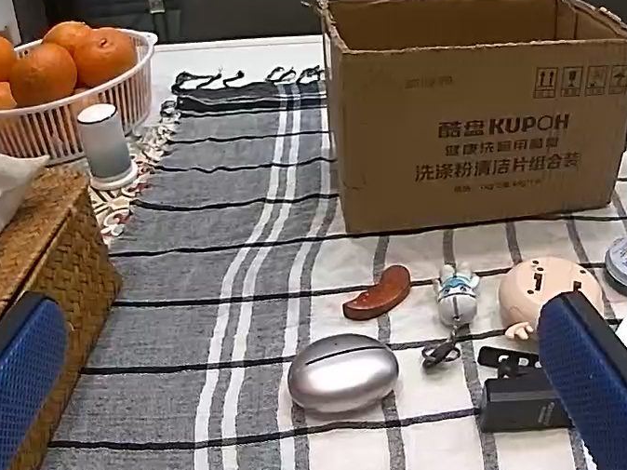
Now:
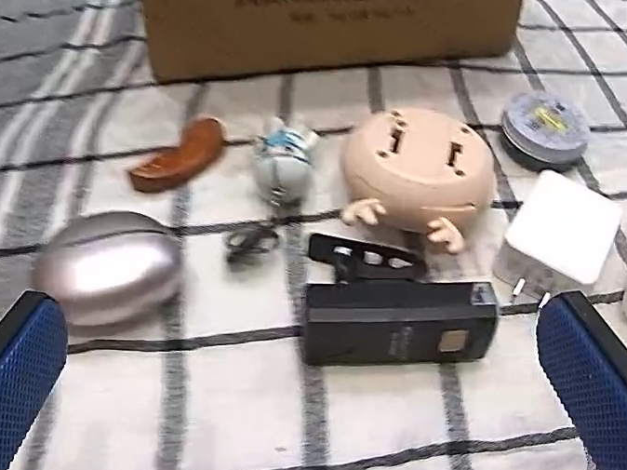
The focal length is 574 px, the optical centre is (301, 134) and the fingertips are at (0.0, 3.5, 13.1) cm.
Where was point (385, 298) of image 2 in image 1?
[536, 384]
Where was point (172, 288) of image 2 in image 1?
[391, 387]
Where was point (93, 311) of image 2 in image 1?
[335, 403]
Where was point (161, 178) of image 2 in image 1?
[368, 309]
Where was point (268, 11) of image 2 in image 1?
[438, 184]
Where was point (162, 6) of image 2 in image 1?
[360, 180]
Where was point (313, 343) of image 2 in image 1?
[489, 417]
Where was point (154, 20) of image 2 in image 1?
[353, 190]
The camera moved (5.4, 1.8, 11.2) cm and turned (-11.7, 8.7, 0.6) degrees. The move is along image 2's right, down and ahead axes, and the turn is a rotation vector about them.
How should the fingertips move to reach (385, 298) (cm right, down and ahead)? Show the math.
Same point in image 1: (536, 384)
Lens distortion: too large to triangulate
Depth ≈ 19.6 cm
Right of the camera ≈ 3.0 cm
Down from the camera ≈ 5.8 cm
Offset = (right, down, depth) - fingertips = (3.0, 5.8, 19.6) - (0.0, 3.5, 13.1) = (3.0, 2.3, 6.5) cm
Would the fingertips close on that exact spot? no
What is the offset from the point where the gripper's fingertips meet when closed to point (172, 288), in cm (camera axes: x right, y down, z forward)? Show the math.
Same point in image 1: (391, 387)
Lens distortion: too large to triangulate
Depth ≈ 21.1 cm
Right of the camera ≈ -5.0 cm
Down from the camera ≈ 6.0 cm
Offset = (right, down, depth) - fingertips = (-5.0, 6.0, 21.1) - (0.0, 3.5, 13.1) = (-5.0, 2.5, 8.0) cm
Would the fingertips close on that exact spot? no
